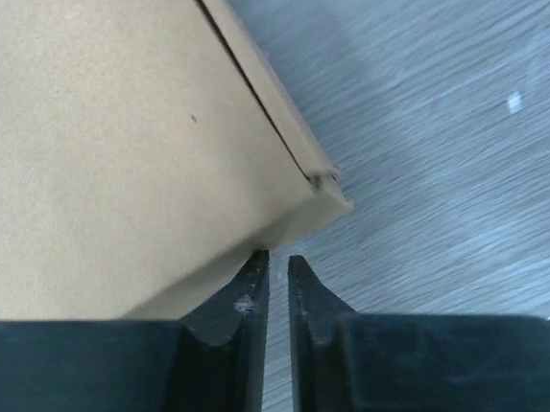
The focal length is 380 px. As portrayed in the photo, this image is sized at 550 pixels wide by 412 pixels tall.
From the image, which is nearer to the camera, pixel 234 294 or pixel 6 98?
pixel 234 294

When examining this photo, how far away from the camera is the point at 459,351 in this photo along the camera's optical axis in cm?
3.3

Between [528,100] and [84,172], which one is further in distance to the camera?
[84,172]

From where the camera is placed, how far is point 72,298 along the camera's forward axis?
21.0 cm

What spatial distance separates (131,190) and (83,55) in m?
0.077

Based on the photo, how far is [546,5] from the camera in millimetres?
171

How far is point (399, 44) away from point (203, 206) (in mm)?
124

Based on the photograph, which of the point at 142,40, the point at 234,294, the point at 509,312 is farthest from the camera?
the point at 142,40

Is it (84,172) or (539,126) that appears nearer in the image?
(539,126)

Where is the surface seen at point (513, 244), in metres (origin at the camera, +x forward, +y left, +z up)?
(0.170, -0.109, -0.018)

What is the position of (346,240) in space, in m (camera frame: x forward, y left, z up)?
(0.183, -0.035, -0.017)

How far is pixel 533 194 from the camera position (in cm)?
16.9

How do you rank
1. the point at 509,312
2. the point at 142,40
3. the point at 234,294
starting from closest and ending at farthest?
the point at 234,294 < the point at 509,312 < the point at 142,40

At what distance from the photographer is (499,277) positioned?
170mm

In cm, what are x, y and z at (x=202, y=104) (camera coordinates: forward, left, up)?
(18.8, 3.6, 5.0)

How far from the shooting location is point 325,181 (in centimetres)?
16.6

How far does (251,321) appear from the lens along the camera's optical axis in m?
0.093

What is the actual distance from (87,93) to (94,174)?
0.143ft

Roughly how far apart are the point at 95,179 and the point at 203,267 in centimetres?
7.7

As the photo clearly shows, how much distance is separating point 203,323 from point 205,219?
11.4 centimetres

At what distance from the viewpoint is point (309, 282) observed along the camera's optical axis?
0.110 m

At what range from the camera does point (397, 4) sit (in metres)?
0.183

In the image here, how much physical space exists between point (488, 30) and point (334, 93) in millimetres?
76
